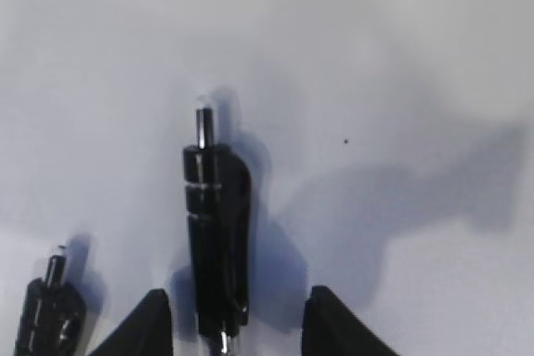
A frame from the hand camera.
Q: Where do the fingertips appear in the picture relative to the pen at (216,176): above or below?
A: Below.
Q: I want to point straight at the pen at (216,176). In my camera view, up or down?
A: Up.
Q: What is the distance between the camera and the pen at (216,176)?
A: Approx. 10.6 cm.
